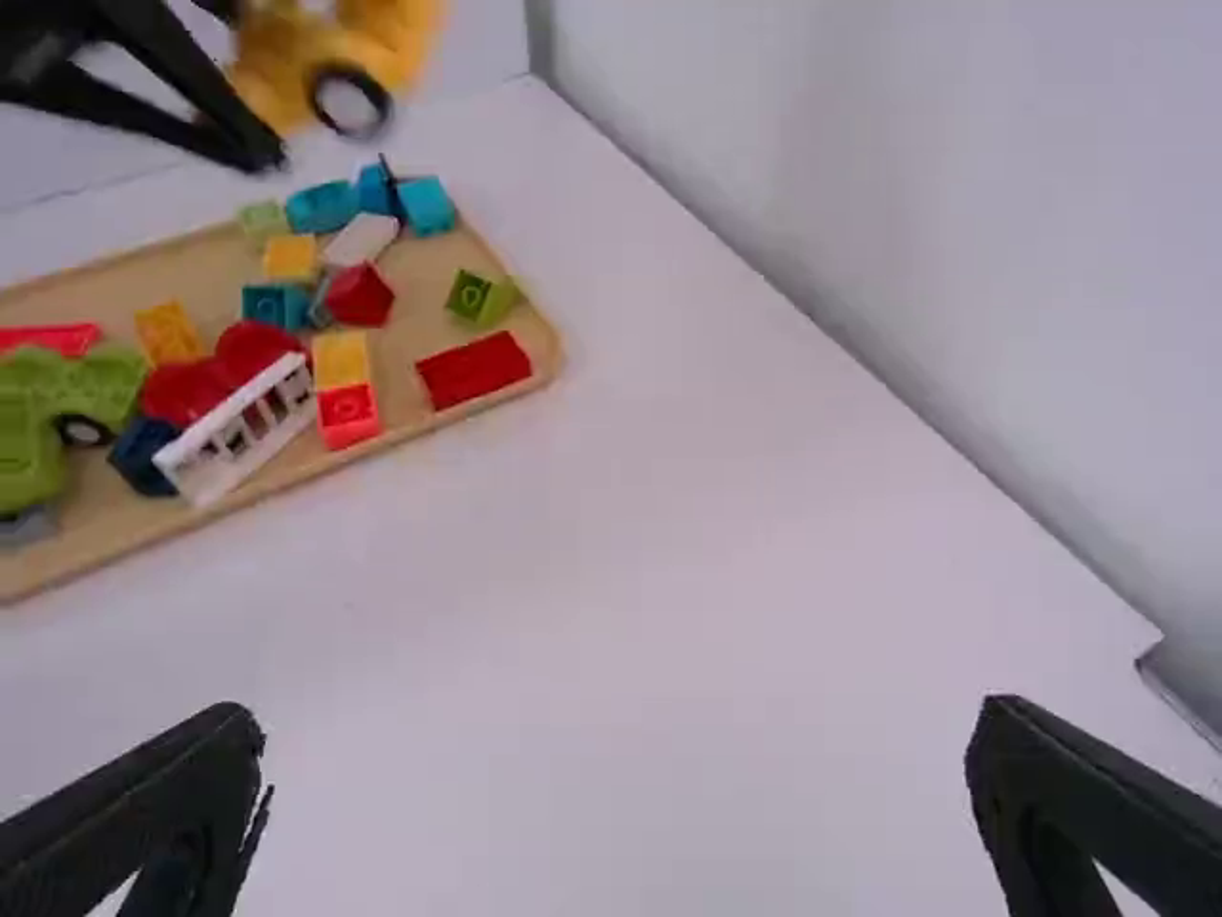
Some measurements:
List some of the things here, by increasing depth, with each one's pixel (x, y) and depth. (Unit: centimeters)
- dark blue toy block: [132, 453], 40.1 cm
- wooden tray: [102, 520], 41.2 cm
- white toy block: [243, 432], 42.6 cm
- green toy vehicle: [50, 402], 42.9 cm
- red toy block: [348, 415], 43.6 cm
- yellow toy block: [340, 360], 45.9 cm
- red toy block: [474, 369], 45.9 cm
- yellow toy block: [167, 335], 47.2 cm
- red toy block: [75, 339], 48.1 cm
- teal toy block: [285, 306], 49.5 cm
- red toy block: [358, 297], 49.7 cm
- green toy block: [466, 298], 50.7 cm
- teal toy block: [474, 298], 51.1 cm
- yellow toy block: [294, 258], 52.4 cm
- white toy block: [365, 237], 55.5 cm
- teal toy block: [426, 203], 56.5 cm
- teal toy block: [375, 184], 56.9 cm

